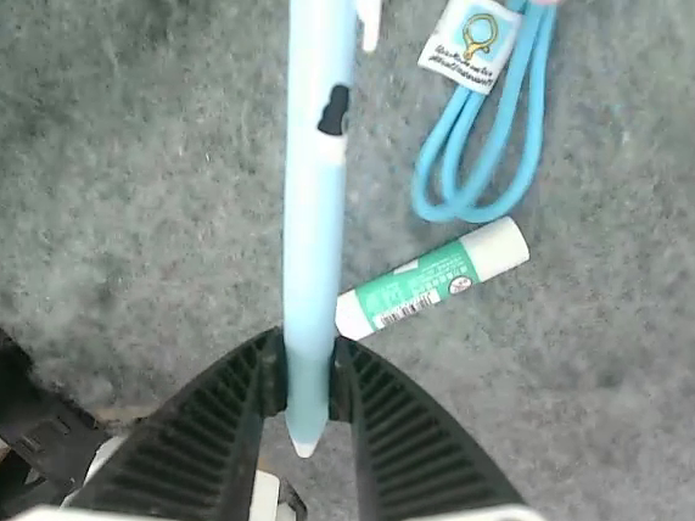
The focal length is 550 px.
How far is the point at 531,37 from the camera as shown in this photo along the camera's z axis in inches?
7.85

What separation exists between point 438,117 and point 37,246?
6.62 inches

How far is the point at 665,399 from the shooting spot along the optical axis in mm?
257

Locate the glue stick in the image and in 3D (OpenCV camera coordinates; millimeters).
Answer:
[436,290], at (35, 12, 214)

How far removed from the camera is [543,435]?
0.261m

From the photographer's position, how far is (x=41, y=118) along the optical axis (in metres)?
0.205

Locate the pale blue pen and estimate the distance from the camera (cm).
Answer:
(314, 153), 9.7 cm

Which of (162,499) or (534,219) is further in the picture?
(534,219)

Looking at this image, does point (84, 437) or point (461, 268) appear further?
point (84, 437)

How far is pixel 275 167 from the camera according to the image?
21.4 cm

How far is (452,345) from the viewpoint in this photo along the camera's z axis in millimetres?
244

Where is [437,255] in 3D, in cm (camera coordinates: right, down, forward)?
(3.6, -0.2, 21.6)

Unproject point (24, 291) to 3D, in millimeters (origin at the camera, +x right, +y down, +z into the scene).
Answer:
(-134, 13, 229)

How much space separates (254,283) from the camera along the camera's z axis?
23.1 centimetres

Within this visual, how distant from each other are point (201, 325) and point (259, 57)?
0.113m

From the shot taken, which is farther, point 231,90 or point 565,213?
point 565,213

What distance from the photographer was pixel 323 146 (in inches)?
3.81

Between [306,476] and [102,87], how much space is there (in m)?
0.190

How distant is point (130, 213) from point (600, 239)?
193 millimetres
